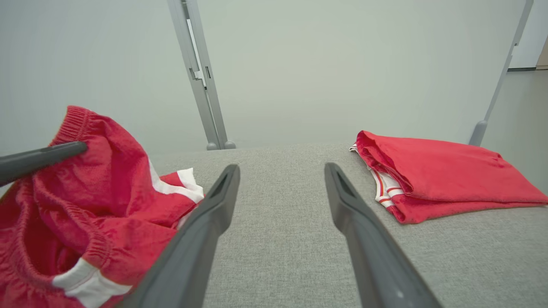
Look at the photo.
Query: How far away does the spot at pixel (303, 98) sit from the point where this was shot? Reply in plain English.
Result: Measured from the camera, the spot at pixel (303, 98) is 70.5cm away.
Query: Is the spot at pixel (346, 217) less than 3cm out from the lens?
Result: No
Query: How far back from the lens is the spot at pixel (202, 86)? Reply in plain English.
Result: The distance between the lens and the spot at pixel (202, 86) is 69.1cm.
